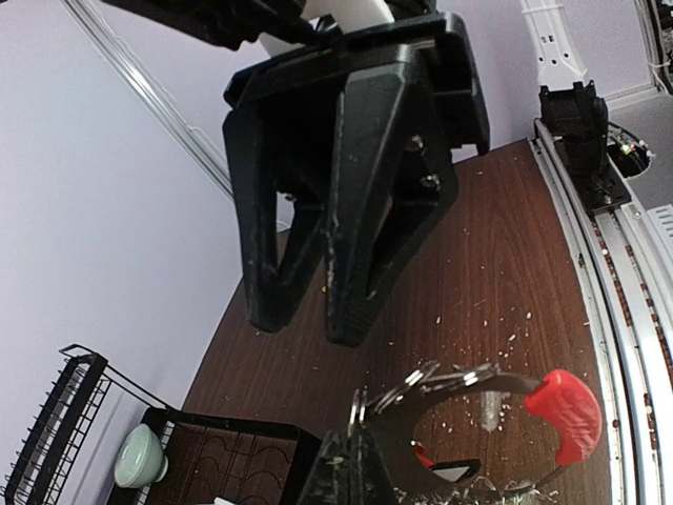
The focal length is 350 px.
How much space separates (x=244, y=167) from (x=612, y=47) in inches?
28.11

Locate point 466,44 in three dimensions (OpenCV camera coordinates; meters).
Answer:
(0.038, -0.069, 0.093)

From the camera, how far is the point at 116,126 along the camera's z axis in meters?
0.646

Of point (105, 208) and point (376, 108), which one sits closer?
point (376, 108)

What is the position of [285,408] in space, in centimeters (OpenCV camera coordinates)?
(-8.8, 20.9, 47.3)

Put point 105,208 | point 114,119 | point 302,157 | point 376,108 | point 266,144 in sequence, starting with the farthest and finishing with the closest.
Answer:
point 114,119, point 105,208, point 302,157, point 266,144, point 376,108

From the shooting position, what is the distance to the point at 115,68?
0.654 meters

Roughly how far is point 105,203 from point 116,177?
0.226 ft

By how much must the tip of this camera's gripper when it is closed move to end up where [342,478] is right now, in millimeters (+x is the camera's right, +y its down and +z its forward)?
(-2, -5, -26)

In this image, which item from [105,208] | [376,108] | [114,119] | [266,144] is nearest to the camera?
[376,108]

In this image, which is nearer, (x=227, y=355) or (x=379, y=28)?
(x=379, y=28)

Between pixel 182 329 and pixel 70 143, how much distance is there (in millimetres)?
467

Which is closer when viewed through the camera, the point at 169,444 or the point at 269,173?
the point at 269,173

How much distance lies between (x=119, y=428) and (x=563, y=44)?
2.938ft

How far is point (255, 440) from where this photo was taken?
433 mm

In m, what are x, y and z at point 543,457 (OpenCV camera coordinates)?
(0.176, 0.174, 0.252)

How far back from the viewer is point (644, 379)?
0.236 metres

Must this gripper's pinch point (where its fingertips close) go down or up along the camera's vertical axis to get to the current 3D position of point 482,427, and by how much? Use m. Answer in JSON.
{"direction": "down", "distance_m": 0.111}

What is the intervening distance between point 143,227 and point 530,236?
2.368 feet

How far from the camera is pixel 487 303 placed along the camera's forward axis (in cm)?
40.8

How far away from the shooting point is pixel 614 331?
0.943 ft

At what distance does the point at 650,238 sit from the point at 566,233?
11.6cm

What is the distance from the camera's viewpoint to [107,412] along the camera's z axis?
0.501m

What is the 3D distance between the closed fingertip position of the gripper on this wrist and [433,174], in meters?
0.091

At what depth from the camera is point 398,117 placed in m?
0.088

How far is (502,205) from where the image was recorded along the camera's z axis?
50.6 centimetres

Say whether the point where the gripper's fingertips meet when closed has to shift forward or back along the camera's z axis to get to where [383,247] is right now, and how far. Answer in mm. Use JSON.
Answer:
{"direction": "forward", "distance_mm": 28}
